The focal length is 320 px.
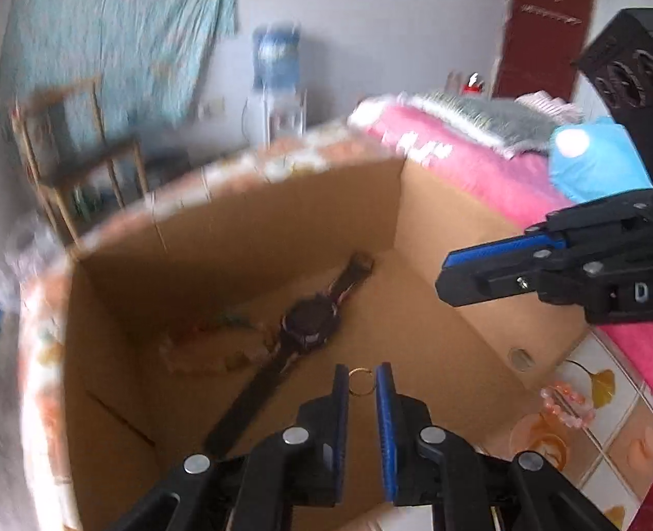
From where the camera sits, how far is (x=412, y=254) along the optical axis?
32.3 cm

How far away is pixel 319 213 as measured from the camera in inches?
10.92

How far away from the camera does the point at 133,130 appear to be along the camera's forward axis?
4.486 ft

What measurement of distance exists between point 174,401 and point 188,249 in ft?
0.39

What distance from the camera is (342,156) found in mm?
511

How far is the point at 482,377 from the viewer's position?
0.23 m

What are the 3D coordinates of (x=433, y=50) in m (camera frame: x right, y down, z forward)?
(0.753, -1.672, 1.917)

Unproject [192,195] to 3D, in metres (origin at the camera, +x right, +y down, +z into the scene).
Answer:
(-0.216, -0.115, 0.470)

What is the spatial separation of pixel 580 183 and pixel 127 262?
2.128 feet

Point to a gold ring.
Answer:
(360,381)

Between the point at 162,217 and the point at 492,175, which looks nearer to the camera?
the point at 162,217

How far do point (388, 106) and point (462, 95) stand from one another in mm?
194

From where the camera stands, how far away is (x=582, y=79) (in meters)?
1.58

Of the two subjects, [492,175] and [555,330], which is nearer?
[555,330]

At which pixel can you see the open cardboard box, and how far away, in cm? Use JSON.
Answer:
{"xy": [451, 347], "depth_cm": 25.2}

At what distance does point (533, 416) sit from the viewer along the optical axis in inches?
7.77

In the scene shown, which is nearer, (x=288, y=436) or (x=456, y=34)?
(x=288, y=436)

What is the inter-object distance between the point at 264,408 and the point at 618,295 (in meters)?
0.22

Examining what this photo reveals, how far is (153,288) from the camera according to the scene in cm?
23.2
